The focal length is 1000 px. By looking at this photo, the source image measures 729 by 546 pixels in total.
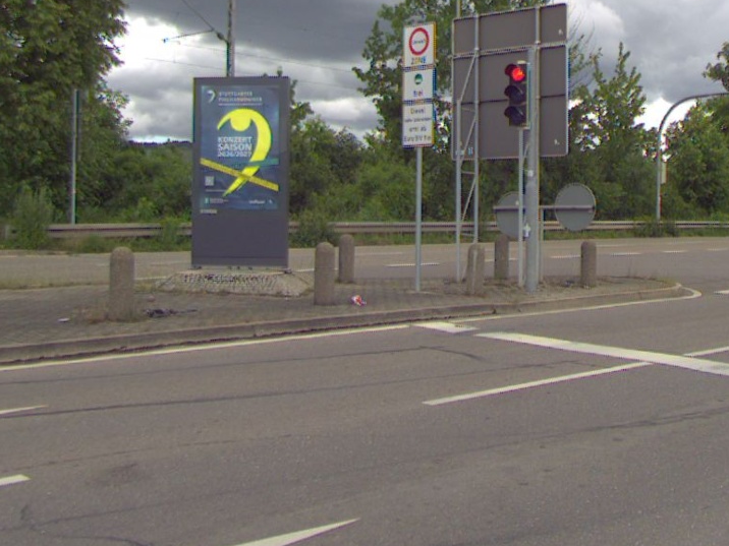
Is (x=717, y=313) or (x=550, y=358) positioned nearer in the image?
(x=550, y=358)

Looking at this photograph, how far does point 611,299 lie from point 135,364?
757 cm

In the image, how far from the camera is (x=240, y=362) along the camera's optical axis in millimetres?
8671

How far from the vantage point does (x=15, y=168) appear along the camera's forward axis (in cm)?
2468

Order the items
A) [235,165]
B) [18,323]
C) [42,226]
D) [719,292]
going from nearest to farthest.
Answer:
[18,323] → [235,165] → [719,292] → [42,226]

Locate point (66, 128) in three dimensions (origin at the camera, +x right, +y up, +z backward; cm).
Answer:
(-713, 335, -2435)

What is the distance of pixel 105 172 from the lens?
1080 inches

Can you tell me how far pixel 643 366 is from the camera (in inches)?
342

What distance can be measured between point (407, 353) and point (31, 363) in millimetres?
3202

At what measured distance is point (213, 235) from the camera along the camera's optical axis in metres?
14.5

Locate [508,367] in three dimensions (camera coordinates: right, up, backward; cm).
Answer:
(122, -76, -845)

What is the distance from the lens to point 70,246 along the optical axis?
2265 centimetres

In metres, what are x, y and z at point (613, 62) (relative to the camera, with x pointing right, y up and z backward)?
(11.77, 9.56, -46.12)

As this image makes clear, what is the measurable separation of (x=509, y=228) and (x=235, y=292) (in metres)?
5.97

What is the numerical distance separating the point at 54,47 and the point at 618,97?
89.5ft

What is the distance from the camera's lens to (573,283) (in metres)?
15.0

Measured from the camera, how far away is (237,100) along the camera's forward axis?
46.9 ft

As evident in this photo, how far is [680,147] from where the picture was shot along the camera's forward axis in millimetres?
48943

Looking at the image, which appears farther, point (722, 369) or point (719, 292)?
point (719, 292)

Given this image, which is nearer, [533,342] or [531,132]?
[533,342]

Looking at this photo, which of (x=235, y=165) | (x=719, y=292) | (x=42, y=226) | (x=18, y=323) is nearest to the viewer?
(x=18, y=323)

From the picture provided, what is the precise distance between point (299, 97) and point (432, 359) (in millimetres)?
23720

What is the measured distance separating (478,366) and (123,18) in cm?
1894
